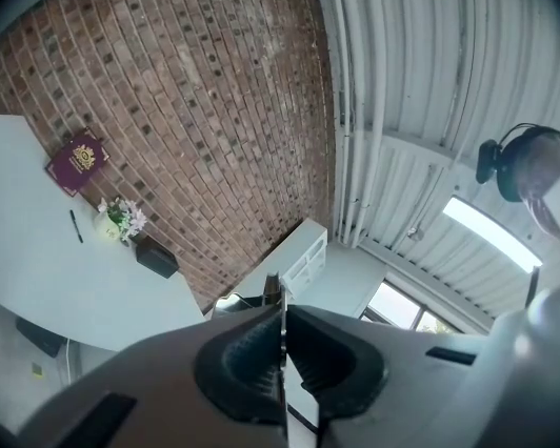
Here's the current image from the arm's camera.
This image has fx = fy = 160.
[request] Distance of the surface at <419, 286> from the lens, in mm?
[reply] About 1948 mm.
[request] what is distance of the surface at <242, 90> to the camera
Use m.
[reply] About 0.691 m from the camera.
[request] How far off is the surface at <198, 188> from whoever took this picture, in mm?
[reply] It's 809 mm away.
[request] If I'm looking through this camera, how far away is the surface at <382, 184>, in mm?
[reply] Roughly 1723 mm.
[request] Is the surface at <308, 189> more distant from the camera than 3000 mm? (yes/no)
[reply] No.
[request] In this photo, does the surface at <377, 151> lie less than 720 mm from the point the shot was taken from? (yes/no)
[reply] No.
